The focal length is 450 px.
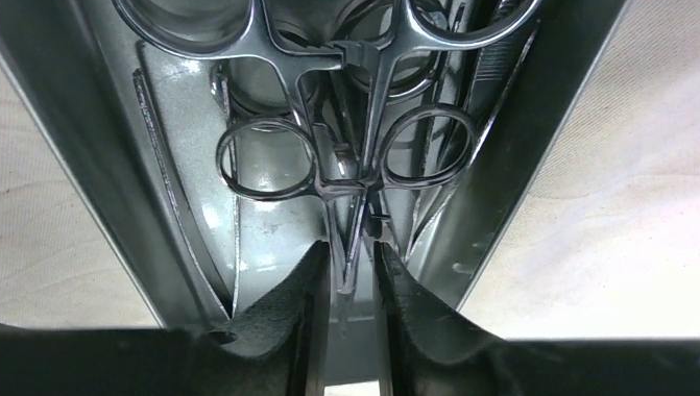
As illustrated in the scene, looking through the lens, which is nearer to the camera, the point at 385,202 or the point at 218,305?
the point at 385,202

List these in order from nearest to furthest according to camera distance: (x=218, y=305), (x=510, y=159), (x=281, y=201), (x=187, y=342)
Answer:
1. (x=187, y=342)
2. (x=510, y=159)
3. (x=281, y=201)
4. (x=218, y=305)

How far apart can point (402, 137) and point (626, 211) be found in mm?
95

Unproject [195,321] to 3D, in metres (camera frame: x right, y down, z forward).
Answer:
(-0.054, 0.043, 0.159)

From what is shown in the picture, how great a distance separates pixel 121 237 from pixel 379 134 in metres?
0.068

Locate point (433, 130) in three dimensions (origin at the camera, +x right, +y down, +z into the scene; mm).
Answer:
(22, -17, 117)

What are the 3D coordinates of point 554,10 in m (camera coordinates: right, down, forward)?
(0.042, -0.038, 0.091)

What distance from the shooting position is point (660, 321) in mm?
262

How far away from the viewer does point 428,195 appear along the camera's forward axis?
135mm

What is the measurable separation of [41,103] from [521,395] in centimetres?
9.0

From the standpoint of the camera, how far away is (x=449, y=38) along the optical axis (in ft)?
0.285

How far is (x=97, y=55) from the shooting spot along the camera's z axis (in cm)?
9.0

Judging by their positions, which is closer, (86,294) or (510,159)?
(510,159)

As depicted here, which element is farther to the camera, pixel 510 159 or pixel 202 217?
pixel 202 217

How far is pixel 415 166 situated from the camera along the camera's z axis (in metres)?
0.126

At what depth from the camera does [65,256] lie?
13.5 cm

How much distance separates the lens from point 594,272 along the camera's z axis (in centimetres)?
19.5

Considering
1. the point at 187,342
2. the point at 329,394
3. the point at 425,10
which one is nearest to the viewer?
the point at 187,342

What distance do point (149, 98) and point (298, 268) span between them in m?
0.054

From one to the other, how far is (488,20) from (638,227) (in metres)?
0.122

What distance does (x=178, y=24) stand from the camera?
84 millimetres

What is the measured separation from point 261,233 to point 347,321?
6.6 cm

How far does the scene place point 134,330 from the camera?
3.5cm
